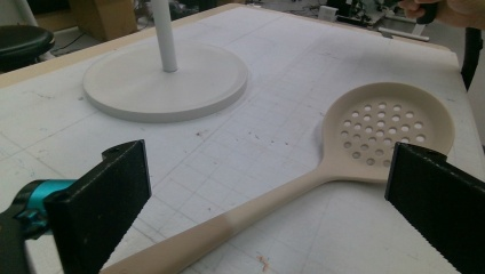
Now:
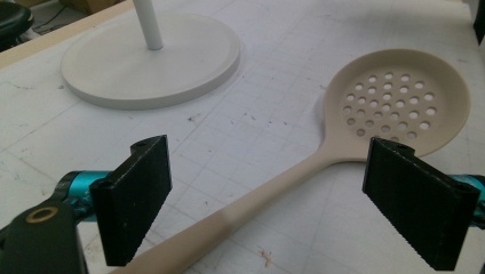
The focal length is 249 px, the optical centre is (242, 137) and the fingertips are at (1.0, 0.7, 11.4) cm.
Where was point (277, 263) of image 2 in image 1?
[274, 268]
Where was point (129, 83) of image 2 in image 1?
[144, 99]
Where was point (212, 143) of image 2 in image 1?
[217, 156]
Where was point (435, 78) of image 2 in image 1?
[423, 109]
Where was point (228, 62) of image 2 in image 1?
[235, 87]
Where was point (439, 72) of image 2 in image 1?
[427, 104]
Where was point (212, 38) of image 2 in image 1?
[222, 65]
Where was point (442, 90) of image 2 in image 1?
[429, 120]
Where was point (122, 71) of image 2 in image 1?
[138, 88]
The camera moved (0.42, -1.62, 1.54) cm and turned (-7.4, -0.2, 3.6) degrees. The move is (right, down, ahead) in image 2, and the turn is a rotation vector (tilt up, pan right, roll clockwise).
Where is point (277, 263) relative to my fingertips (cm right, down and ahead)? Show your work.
In image 1: (274, 268)
Lens distortion: small
Without the rotation = (274, 268) rotated by (7.4, 0.2, -3.6) degrees = (280, 227)
Parallax in y = 227 - 263 = -36 px
Pixels from centre = 227 - 137 = 90 px
Depth = (focal length · move down - pixels from centre · move ahead) / parallax = (249 · (-1.62) - 90 · 1.54) / (-36) = (-403.38 - 138.6) / (-36) = -541.98 / (-36) = 15.1 cm
Right of the camera = (x - centre x) · depth / focal length = (277 - 242) · 15.1 / 249 = 2.1 cm
Down from the camera = (y - centre y) · depth / focal length = (263 - 137) · 15.1 / 249 = 7.6 cm
Offset = (right, down, depth) - fingertips = (2.1, 7.6, 15.1) - (1.0, 0.7, 11.4) = (1.1, 6.9, 3.7) cm
Between the fingers? no
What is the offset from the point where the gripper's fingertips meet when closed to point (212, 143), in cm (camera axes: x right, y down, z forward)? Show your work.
In image 1: (217, 156)
Lens distortion: small
Without the rotation = (217, 156) rotated by (7.4, 0.2, -3.6) degrees = (218, 125)
Parallax in y = 125 - 143 = -18 px
Pixels from centre = 125 - 137 = -12 px
Depth = (focal length · move down - pixels from centre · move ahead) / parallax = (249 · (-1.62) - (-12) · 1.54) / (-18) = (-403.38 - (-18.48)) / (-18) = -384.9 / (-18) = 21.4 cm
Right of the camera = (x - centre x) · depth / focal length = (212 - 242) · 21.4 / 249 = -2.6 cm
Down from the camera = (y - centre y) · depth / focal length = (143 - 137) · 21.4 / 249 = 0.5 cm
Offset = (right, down, depth) - fingertips = (-2.6, 0.5, 21.4) - (1.0, 0.7, 11.4) = (-3.6, -0.2, 10.0) cm
Between the fingers? no
